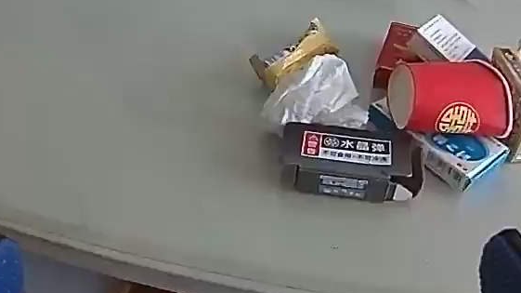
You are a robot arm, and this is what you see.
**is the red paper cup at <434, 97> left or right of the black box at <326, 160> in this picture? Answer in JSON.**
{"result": "right"}

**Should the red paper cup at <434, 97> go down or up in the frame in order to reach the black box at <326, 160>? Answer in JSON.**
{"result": "down"}

